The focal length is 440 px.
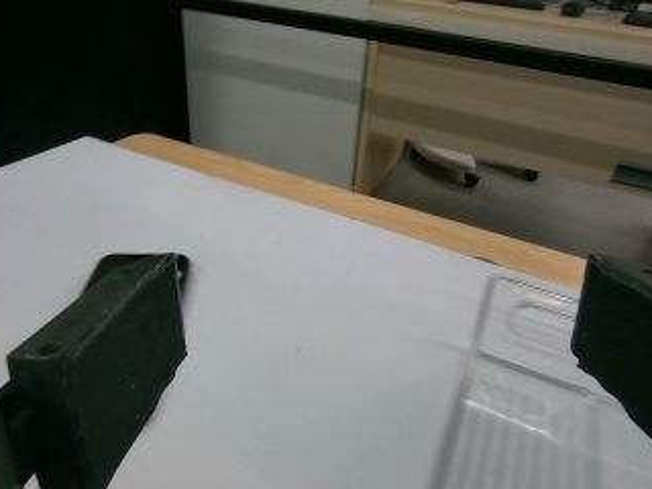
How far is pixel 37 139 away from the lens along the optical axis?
136.0 centimetres

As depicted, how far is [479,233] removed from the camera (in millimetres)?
504

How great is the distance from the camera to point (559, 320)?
0.375m

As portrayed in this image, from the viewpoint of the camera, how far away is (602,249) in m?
1.630

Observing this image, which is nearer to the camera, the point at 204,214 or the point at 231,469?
the point at 231,469

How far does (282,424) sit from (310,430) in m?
0.018

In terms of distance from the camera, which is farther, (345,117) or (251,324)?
(345,117)

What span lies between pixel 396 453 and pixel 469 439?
0.160 ft

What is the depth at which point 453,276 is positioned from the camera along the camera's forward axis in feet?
1.371

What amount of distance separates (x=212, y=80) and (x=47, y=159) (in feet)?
4.172

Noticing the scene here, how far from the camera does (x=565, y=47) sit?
1.142 meters

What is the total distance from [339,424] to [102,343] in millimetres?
239

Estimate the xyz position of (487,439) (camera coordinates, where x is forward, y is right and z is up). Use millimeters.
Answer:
(276, 103, -123)

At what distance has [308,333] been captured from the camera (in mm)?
345

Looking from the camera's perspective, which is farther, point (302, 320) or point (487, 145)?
point (487, 145)

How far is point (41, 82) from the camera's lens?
4.345 feet

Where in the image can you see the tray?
[528,406]

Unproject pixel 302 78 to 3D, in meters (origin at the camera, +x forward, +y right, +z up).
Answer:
(1.541, -0.080, 0.578)
